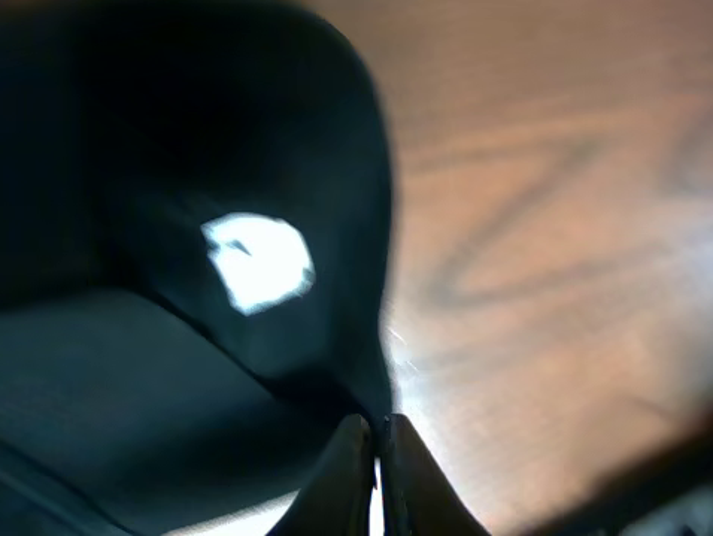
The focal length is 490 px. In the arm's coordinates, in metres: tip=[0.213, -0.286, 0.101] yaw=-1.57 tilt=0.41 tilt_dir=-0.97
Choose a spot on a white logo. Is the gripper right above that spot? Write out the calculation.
White logo: at (258, 253)
Spot straight below the gripper: (284, 298)
Error right in the picture ≈ -0.009 m
Error up in the picture ≈ 0.019 m
Picture right, in the arm's axes = (cos(yaw), sin(yaw)) = (cos(-1.57), sin(-1.57)) = (0.001, -1.000)
Picture up, in the arm's axes = (-sin(yaw), cos(yaw)) = (1.000, 0.001)
Move = error right * picture right + error up * picture up = -0.009 * (0.001, -1.000) + 0.019 * (1.000, 0.001) = (0.019, 0.009) m
Target = tip + move = (0.213, -0.286) + (0.019, 0.009) = (0.232, -0.277) m
Length of the move = sqrt(0.019^2 + 0.009^2) = 0.021 m
Lined up (within 0.02 m)? 0.021 >= 0.02, so no
